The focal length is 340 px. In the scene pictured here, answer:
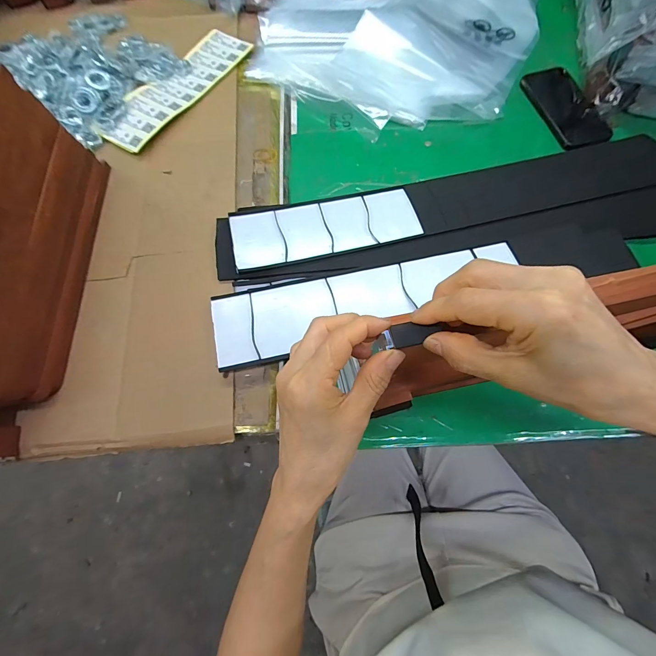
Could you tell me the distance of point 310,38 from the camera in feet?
1.925

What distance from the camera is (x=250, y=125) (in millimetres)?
552

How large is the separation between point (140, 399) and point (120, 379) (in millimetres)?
39

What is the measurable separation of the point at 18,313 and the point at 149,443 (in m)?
0.194

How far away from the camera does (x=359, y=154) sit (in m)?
0.534

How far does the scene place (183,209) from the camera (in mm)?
492

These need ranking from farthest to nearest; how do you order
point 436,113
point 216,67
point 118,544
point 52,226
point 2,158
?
point 118,544 > point 216,67 > point 436,113 > point 52,226 > point 2,158

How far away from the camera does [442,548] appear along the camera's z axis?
0.436 m

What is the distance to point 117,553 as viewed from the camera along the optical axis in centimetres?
93.6

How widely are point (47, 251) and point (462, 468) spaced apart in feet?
2.080

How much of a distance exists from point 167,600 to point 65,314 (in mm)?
912

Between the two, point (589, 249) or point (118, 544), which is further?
point (118, 544)

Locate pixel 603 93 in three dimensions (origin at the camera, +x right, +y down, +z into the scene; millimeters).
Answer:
(431, -367, 527)

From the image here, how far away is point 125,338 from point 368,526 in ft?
1.349

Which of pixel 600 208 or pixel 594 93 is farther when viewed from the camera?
pixel 594 93

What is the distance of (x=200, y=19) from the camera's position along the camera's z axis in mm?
630

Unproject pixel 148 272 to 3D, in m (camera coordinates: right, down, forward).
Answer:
(-0.247, -0.076, 0.462)

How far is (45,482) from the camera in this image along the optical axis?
996 mm

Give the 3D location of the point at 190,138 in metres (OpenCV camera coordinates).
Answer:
(-0.223, -0.307, 0.544)

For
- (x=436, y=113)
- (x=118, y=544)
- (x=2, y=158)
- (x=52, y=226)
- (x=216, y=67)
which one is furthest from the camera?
(x=118, y=544)

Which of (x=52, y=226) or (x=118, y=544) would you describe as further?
(x=118, y=544)

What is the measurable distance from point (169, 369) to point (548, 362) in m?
0.396

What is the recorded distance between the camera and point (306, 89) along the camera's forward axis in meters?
0.561
